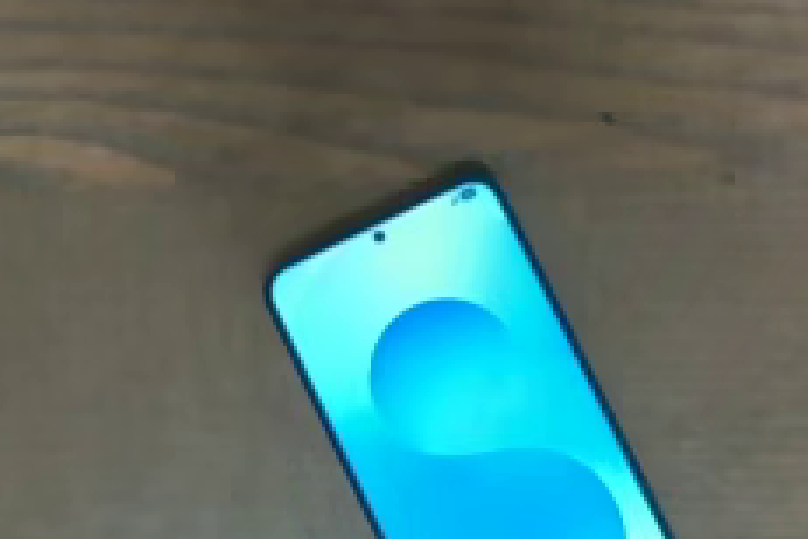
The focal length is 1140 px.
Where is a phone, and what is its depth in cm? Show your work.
Pixel: (417, 316)
Opposite edges: (374, 524), (607, 412)
Size in pixels = √((607 - 374)² + (524 - 412)²) = 259 px
Physical size ≈ 7.3 cm
Depth = focal length × physical size / size in pixels = 1140 × 7.3 / 259 = 32.1 cm
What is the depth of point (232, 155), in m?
0.339
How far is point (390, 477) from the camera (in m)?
0.324
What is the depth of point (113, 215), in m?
0.337
